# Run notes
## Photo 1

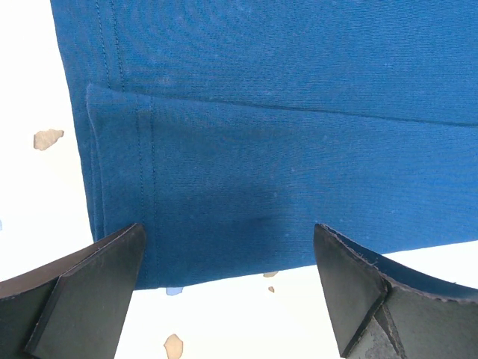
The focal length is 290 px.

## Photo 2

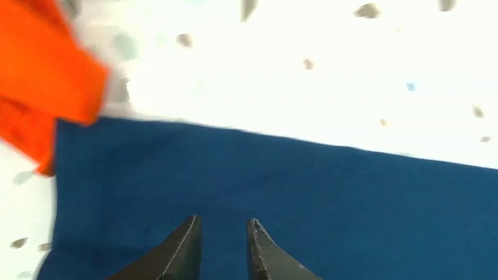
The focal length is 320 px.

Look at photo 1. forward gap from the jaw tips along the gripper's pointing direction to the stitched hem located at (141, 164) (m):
0.026
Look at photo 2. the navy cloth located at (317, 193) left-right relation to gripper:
right
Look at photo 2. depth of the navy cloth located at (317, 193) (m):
0.214
